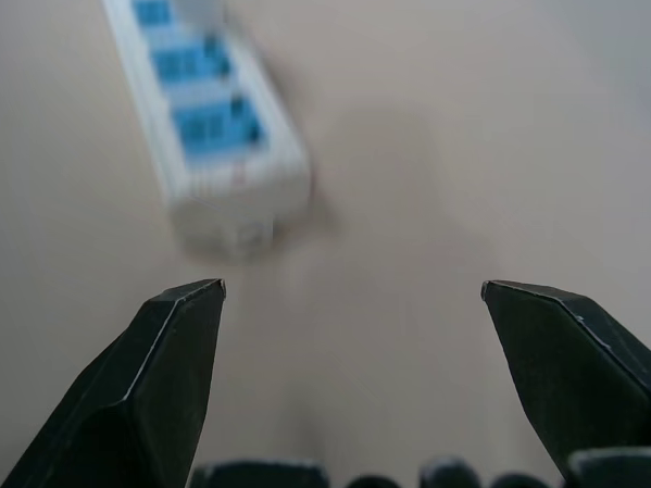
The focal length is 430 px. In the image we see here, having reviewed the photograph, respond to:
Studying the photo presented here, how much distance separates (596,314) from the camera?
72mm

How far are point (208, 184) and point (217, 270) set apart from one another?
0.129ft

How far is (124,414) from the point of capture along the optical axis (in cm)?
5.7

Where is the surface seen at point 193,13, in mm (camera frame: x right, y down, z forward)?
(-57, -101, 186)

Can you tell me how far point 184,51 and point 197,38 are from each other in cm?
1.1

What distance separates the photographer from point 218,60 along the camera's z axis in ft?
0.59

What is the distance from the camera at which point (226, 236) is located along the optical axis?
17.0cm

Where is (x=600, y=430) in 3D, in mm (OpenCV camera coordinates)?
(42, 29, 66)

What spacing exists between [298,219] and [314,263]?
0.02 metres

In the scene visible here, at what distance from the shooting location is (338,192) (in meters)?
0.20

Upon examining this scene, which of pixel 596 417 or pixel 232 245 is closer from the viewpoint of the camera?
pixel 596 417

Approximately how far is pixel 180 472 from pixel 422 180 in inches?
6.71

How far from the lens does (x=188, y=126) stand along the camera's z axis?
0.16 meters

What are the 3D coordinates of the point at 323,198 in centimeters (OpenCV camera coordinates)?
(-0.1, -2.1, 19.5)

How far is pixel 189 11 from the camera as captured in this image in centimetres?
18.5

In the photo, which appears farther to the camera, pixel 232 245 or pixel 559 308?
pixel 232 245

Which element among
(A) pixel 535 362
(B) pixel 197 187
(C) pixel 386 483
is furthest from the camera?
(B) pixel 197 187

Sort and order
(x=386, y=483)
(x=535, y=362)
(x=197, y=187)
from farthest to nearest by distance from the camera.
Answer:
(x=197, y=187) > (x=535, y=362) > (x=386, y=483)

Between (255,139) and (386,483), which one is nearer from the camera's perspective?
(386,483)

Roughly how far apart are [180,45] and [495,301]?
0.16 meters

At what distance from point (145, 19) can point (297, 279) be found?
0.13m

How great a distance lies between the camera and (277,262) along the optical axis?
176 mm

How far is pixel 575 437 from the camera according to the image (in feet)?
0.23
